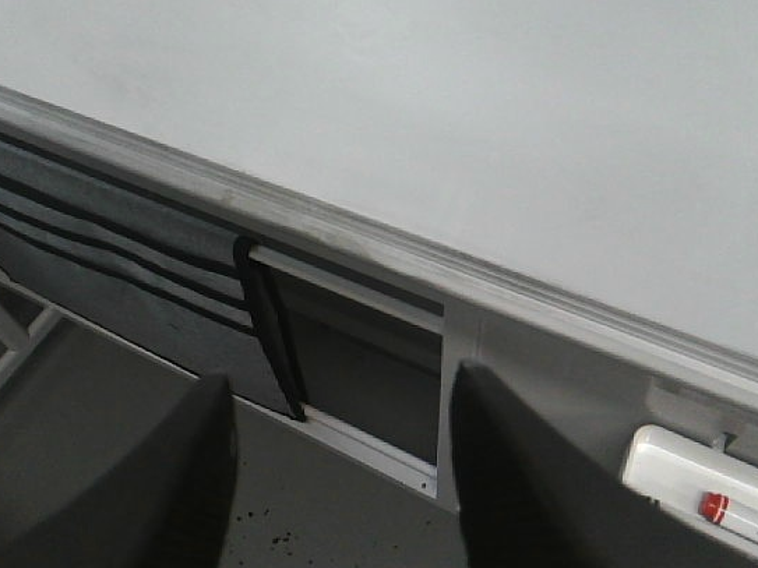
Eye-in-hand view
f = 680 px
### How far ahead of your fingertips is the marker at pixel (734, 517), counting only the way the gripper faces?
approximately 17.1 cm

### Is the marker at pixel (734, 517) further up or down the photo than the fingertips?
down

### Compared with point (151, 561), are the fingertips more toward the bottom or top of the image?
top

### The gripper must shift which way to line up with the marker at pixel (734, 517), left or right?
right

